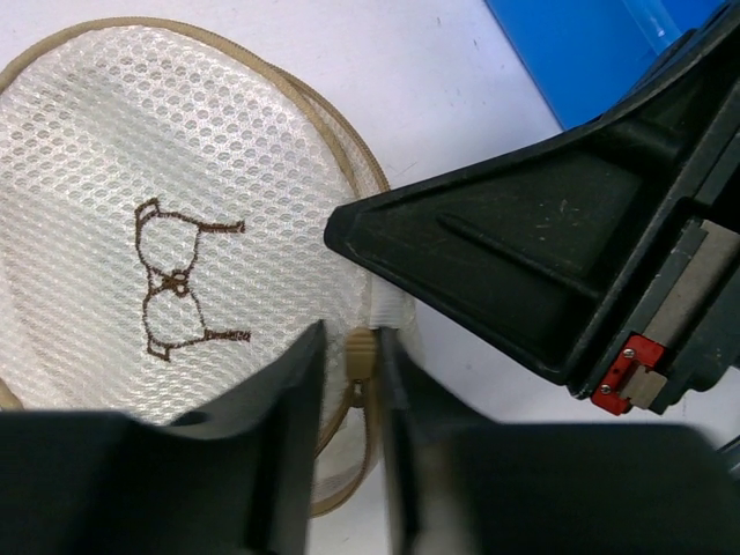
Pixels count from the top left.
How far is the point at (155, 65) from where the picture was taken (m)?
0.144 metres.
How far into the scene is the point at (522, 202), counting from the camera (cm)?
Its depth is about 12.5 centimetres.
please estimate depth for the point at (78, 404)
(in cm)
It's 15.3 centimetres away.
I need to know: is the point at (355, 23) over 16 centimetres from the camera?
Yes
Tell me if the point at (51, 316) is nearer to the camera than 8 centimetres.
No
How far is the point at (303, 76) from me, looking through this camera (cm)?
34.2 centimetres from the camera.
